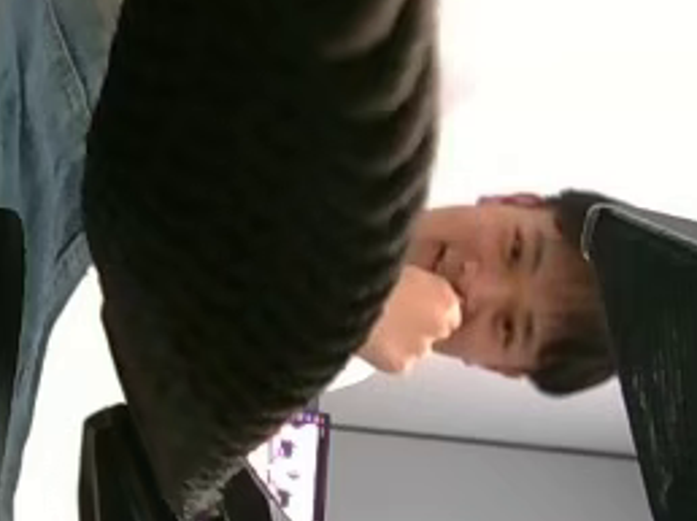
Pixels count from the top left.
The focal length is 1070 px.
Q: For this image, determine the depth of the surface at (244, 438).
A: That's 0.093m.
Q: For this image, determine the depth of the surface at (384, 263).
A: That's 0.080m.
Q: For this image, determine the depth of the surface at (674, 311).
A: That's 0.086m.
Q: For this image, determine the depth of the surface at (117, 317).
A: That's 0.091m.
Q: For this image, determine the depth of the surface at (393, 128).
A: That's 0.070m.
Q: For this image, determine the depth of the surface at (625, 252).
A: That's 0.093m.
